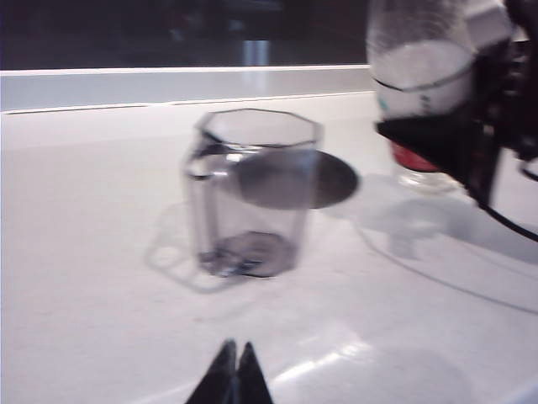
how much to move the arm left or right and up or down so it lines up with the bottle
12.0 cm right, 2.1 cm up
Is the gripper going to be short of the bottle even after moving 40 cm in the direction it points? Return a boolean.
false
